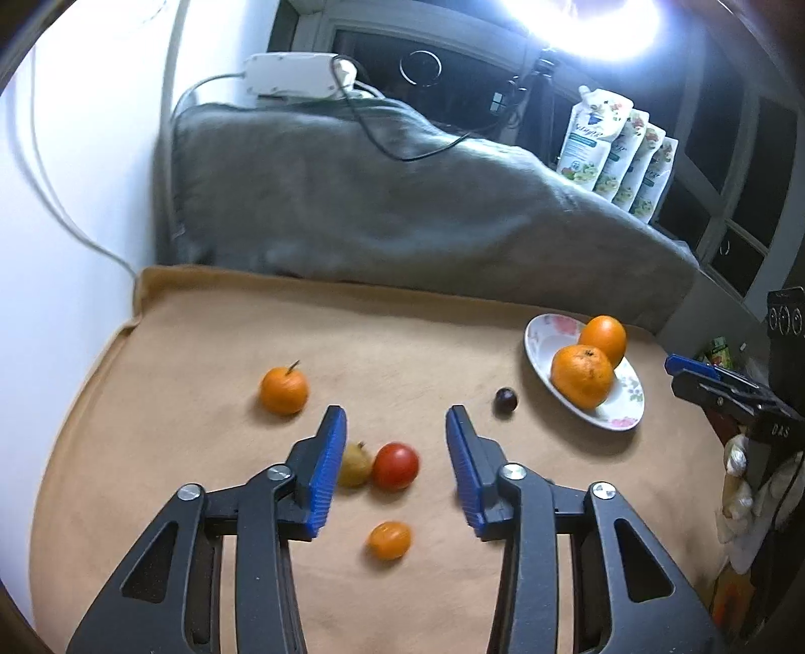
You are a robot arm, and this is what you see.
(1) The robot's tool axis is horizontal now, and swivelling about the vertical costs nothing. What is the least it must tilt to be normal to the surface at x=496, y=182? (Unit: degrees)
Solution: around 17 deg
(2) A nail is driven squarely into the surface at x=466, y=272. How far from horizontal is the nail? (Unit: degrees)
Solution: around 7 deg
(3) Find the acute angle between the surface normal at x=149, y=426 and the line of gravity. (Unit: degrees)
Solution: around 0 deg
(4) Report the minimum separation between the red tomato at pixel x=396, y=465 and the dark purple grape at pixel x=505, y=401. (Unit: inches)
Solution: around 3.9 inches
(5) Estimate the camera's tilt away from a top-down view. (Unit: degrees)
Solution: around 51 deg
